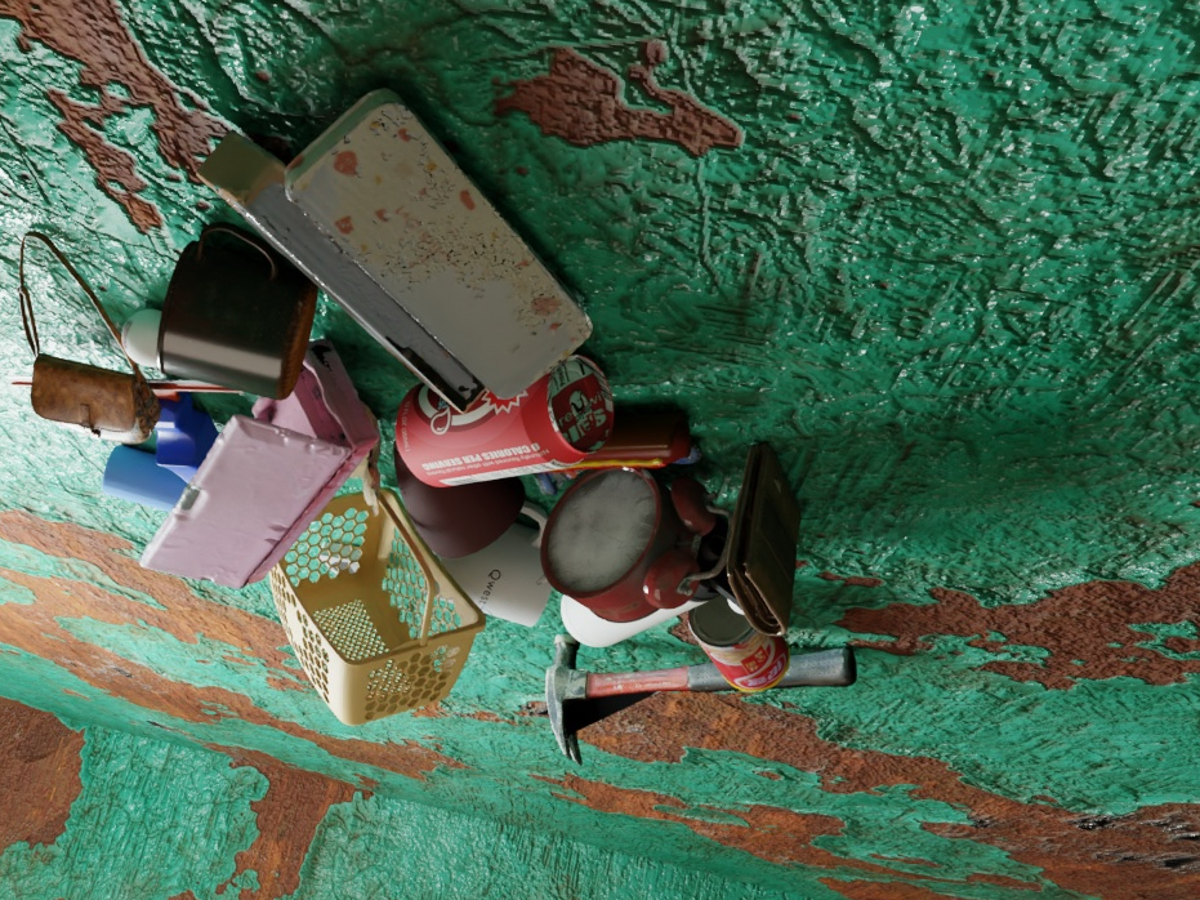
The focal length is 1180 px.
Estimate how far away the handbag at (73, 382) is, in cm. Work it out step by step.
Endpoints: (22, 238), (141, 443)
Real size ≈ 17.0 cm
Apparent size = sqrt((141 - 22)^2 + (443 - 238)^2) = 237 px
Distance = focal length * real size / apparent size = 1180 * 17.0 / 237 = 84.6 cm
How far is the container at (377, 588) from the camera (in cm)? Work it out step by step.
Endpoints: (317, 516), (449, 694)
Real size ≈ 17.9 cm
Apparent size = sqrt((449 - 317)^2 + (694 - 516)^2) = 222 px
Distance = focal length * real size / apparent size = 1180 * 17.9 / 222 = 95.1 cm
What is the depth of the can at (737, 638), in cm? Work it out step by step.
Endpoints: (708, 600), (773, 686)
Real size ≈ 9.7 cm
Apparent size = sqrt((773 - 708)^2 + (686 - 600)^2) = 108 px
Distance = focal length * real size / apparent size = 1180 * 9.7 / 108 = 106.0 cm
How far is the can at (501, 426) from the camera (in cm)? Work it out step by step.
Endpoints: (395, 445), (614, 404)
Real size ≈ 14.7 cm
Apparent size = sqrt((614 - 395)^2 + (445 - 404)^2) = 223 px
Distance = focal length * real size / apparent size = 1180 * 14.7 / 223 = 77.8 cm
